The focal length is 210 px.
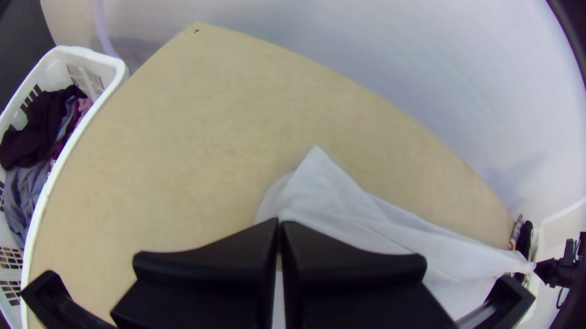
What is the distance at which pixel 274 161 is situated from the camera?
21.4 centimetres

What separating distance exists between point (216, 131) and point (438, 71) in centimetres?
38.3

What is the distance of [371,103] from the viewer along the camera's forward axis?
0.28 meters

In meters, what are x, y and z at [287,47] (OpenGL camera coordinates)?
(0.017, 0.234, -0.361)

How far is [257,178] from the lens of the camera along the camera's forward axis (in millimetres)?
204

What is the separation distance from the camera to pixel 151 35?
395mm

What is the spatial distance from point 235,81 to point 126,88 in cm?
14.9

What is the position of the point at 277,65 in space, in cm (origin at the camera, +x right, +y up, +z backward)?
(-0.1, 14.4, -26.9)

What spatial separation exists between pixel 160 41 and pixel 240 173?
48.4cm

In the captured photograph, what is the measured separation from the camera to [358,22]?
0.27 meters

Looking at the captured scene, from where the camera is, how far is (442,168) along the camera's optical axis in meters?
0.28

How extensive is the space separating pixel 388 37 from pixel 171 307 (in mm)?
399

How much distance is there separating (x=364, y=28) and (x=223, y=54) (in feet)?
0.76

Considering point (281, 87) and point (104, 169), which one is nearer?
point (104, 169)

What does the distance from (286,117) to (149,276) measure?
0.22m

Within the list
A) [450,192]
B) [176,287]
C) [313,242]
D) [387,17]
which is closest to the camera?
[176,287]

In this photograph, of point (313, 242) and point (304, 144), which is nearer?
point (313, 242)

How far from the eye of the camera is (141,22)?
14.02 inches

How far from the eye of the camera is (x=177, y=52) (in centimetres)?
24.5

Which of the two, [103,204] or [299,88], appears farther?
[299,88]

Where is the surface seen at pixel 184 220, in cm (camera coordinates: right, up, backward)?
(-8.5, -4.7, -17.3)

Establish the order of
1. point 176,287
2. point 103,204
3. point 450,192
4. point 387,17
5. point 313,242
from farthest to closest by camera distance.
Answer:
point 450,192 → point 387,17 → point 103,204 → point 313,242 → point 176,287

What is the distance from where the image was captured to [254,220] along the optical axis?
0.615 feet
